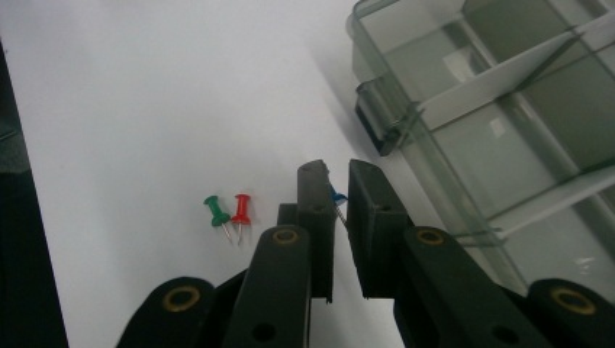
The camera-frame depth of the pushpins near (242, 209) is 14.2 cm.
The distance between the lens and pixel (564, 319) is 5.0 cm.
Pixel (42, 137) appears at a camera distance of 16.7 cm.
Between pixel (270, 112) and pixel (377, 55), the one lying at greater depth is pixel (270, 112).
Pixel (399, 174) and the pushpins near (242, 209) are 7.3 cm apart.
